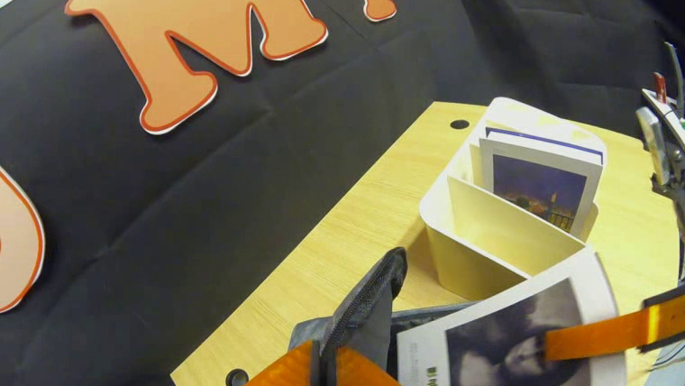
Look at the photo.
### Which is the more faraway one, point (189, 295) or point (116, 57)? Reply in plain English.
Of point (189, 295) and point (116, 57), the more distant from the viewpoint is point (189, 295).

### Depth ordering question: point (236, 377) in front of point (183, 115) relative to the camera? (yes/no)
No.

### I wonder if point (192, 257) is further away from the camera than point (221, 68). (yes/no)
Yes.

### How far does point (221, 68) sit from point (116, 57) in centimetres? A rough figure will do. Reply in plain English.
From point (116, 57) to point (221, 68) it is 16 centimetres.

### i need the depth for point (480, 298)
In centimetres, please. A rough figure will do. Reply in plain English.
From the lens, point (480, 298) is about 38 centimetres away.

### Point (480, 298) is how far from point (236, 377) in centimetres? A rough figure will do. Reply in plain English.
The vector from point (236, 377) to point (480, 298) has a length of 47 centimetres.

